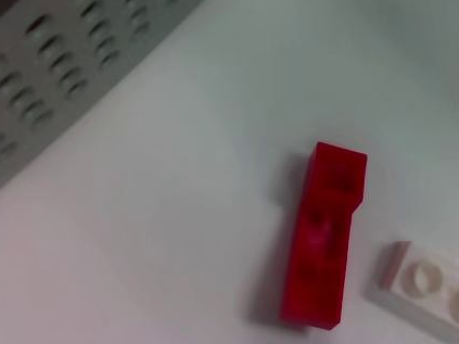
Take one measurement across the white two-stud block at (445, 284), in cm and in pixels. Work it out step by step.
Actual size ≈ 1.6 cm
Opposite edges: (430, 312), (456, 264)
Size in pixels = √((456 − 430)² + (312 − 264)²) = 55 px
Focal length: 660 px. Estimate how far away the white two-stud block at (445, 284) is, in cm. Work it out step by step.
Depth = focal length × actual size / size in pixels = 660 × 1.6 / 55 = 19.2 cm
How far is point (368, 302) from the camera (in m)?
0.191
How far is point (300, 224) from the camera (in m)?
0.186
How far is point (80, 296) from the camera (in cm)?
17.7
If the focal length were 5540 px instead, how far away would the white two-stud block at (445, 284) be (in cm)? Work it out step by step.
Depth = focal length × actual size / size in pixels = 5540 × 1.6 / 55 = 161.2 cm
